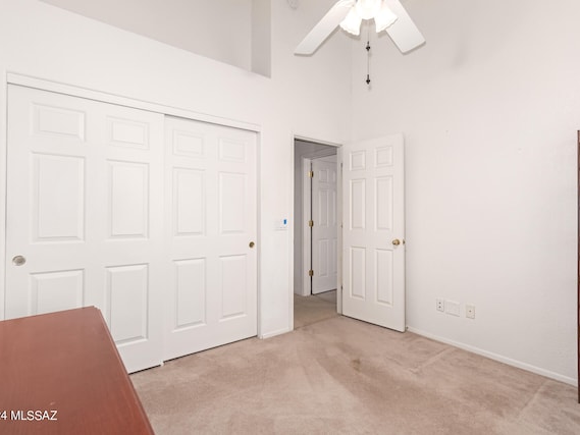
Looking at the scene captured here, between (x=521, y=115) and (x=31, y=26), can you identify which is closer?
(x=31, y=26)

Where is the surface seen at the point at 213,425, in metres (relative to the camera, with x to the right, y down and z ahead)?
(-0.43, 1.16, 1.78)

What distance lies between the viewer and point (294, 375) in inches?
91.0

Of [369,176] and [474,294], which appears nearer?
[474,294]

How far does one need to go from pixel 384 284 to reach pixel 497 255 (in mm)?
1090

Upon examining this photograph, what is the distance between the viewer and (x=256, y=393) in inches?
81.8

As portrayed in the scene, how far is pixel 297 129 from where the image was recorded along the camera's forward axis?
10.7 ft

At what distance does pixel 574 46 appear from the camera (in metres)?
2.16

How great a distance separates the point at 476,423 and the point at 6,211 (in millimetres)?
3011

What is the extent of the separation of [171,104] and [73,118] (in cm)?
67

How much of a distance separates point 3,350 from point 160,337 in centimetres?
158

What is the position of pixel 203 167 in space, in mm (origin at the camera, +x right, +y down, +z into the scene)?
(-741, -429, 2735)

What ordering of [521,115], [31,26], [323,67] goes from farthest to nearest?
1. [323,67]
2. [521,115]
3. [31,26]

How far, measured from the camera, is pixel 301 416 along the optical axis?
1847 mm

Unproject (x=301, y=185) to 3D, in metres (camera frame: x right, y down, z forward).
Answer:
(0.17, -0.46, 4.64)

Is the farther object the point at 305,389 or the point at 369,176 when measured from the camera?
the point at 369,176

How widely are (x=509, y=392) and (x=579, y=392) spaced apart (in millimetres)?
382

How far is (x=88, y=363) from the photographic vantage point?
90 cm

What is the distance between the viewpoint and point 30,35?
6.48 feet

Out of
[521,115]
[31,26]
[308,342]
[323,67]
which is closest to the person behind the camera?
[31,26]

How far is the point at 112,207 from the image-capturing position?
2.30 metres

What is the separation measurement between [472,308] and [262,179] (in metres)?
2.19

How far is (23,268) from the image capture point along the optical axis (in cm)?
200
